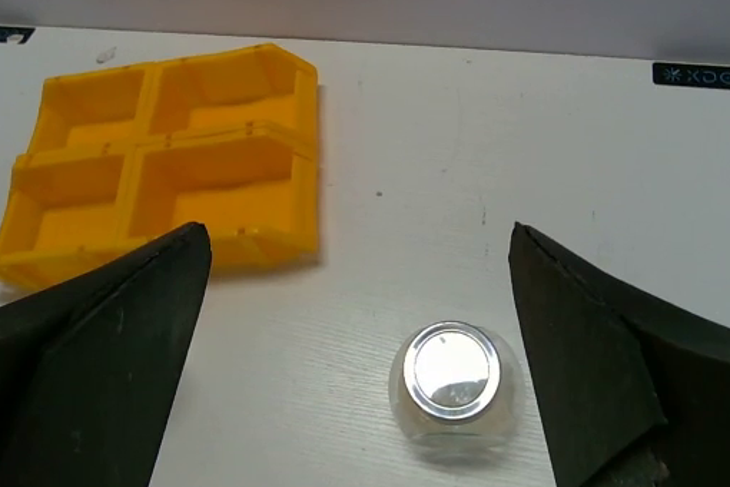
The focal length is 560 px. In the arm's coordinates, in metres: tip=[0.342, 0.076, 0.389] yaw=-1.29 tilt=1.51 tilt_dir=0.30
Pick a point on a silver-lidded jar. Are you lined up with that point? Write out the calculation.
Silver-lidded jar: at (457, 394)
Going straight down, the gripper lands at: (448, 460)
Offset right in the picture ≈ 0.014 m
Offset up in the picture ≈ 0.026 m
Picture right, in the arm's axes = (cos(yaw), sin(yaw)) = (cos(-1.29), sin(-1.29)) = (0.277, -0.961)
Picture up, in the arm's axes = (-sin(yaw), cos(yaw)) = (0.961, 0.277)
Move = offset right · picture right + offset up · picture up = 0.014 · (0.277, -0.961) + 0.026 · (0.961, 0.277) = (0.029, -0.006) m
Target = tip + move = (0.342, 0.076) + (0.029, -0.006) = (0.371, 0.070) m
Length of the move = √(0.029² + (-0.006)²) = 0.030 m
Lined up (within 0.02 m)? 0.030 ≥ 0.02, so no
